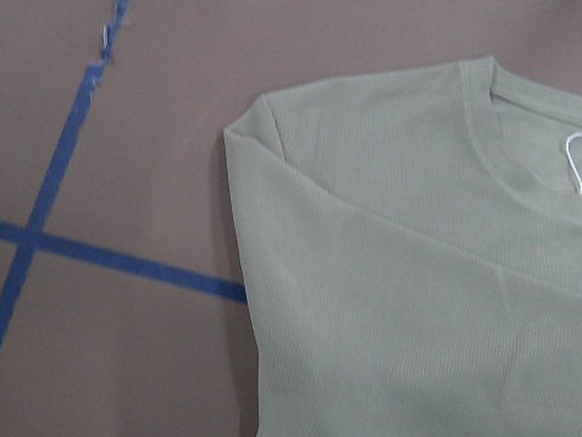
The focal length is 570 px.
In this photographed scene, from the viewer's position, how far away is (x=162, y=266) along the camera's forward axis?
31.2 cm

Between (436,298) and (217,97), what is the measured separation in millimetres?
181

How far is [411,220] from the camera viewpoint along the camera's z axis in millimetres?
356

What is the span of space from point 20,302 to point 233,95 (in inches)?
6.93

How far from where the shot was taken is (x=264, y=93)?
36.5cm

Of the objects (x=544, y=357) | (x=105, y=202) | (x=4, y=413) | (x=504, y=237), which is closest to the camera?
(x=4, y=413)

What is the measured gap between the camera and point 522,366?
13.28 inches

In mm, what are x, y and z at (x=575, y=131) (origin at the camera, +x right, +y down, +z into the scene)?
(197, -61, 408)

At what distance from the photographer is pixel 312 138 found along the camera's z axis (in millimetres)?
360

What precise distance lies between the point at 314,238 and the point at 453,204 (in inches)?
3.76

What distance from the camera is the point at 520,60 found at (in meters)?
0.419

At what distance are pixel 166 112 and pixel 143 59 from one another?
4.1 cm

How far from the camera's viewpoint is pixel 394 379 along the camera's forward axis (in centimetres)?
31.9

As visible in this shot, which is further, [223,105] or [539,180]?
[539,180]

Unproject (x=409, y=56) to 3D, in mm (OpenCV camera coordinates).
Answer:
(82, -112, 399)

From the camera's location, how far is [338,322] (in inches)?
12.72

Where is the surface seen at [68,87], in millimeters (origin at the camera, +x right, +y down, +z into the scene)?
(-135, -80, 336)

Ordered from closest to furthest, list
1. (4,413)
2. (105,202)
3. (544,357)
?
(4,413)
(105,202)
(544,357)

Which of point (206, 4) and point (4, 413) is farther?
point (206, 4)

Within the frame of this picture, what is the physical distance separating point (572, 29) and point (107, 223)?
0.368 meters

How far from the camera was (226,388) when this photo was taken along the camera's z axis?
0.983 ft

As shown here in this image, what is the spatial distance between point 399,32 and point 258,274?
0.674ft

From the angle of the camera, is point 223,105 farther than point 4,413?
Yes
